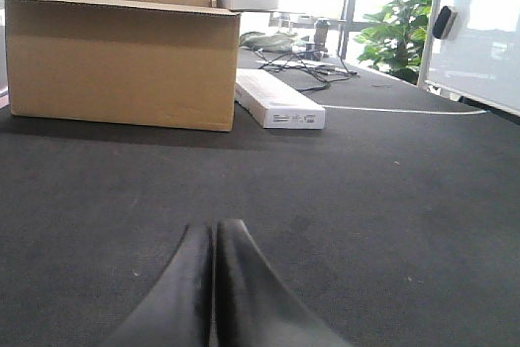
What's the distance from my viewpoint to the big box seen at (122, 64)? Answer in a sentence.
The big box seen at (122, 64) sits about 948 mm away.
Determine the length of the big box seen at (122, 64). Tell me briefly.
Maybe 436 mm.
